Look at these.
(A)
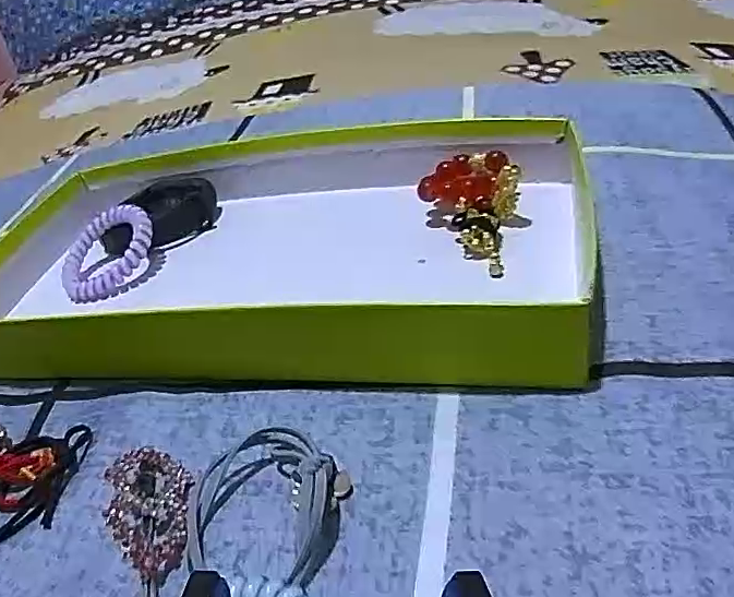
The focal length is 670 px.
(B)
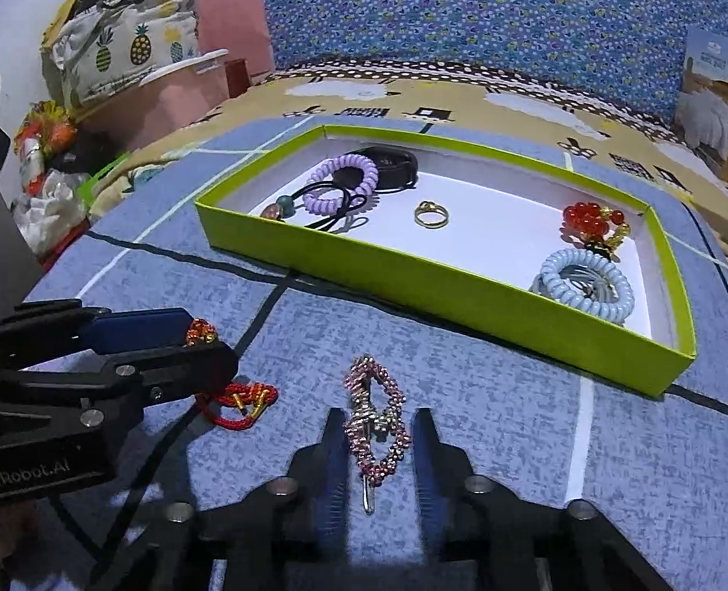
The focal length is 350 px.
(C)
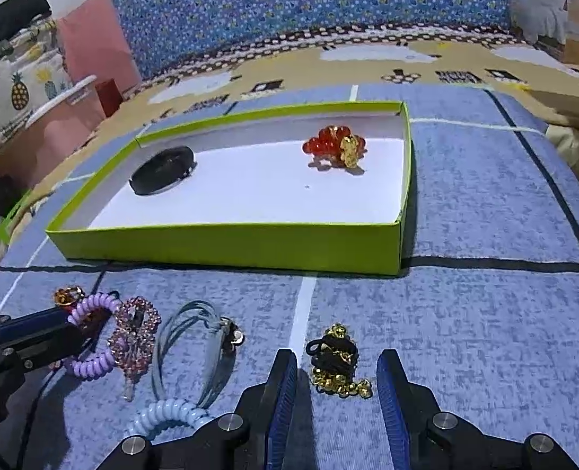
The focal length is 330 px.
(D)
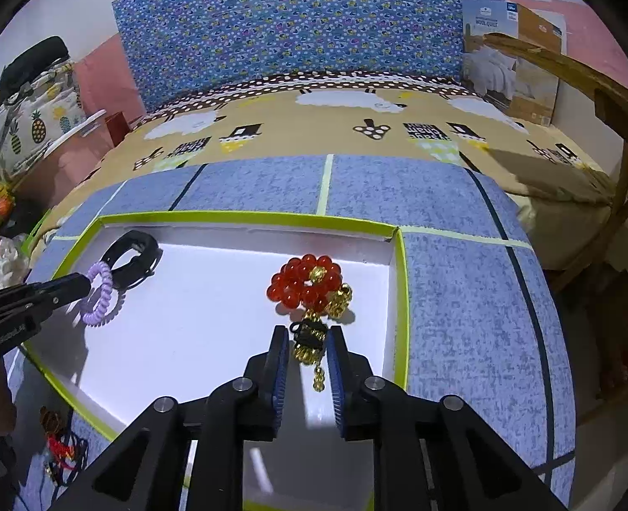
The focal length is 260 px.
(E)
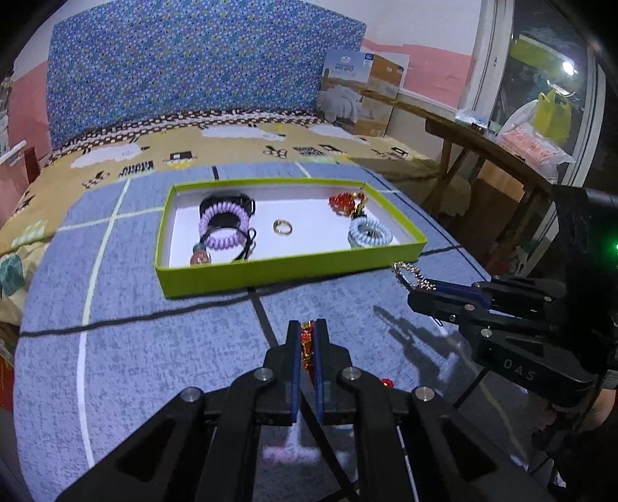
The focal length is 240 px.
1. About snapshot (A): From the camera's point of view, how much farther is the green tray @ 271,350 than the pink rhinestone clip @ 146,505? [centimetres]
roughly 3.1 centimetres
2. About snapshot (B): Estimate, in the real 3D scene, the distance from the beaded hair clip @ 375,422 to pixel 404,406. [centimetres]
roughly 1.3 centimetres
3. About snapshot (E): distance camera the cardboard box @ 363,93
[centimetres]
roughly 53.3 centimetres
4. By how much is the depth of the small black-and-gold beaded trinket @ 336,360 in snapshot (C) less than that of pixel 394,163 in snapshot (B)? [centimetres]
14.1 centimetres
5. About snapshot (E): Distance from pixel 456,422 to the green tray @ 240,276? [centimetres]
roughly 16.8 centimetres
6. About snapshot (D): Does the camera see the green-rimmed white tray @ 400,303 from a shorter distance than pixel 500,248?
yes
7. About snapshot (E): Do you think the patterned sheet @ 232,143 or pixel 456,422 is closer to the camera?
pixel 456,422
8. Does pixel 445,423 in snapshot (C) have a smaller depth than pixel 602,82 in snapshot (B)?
yes
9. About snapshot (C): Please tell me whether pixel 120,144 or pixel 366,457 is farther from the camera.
pixel 120,144
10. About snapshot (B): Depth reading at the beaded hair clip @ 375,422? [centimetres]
roughly 12.0 centimetres
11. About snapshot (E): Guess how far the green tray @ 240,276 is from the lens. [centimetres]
roughly 18.1 centimetres
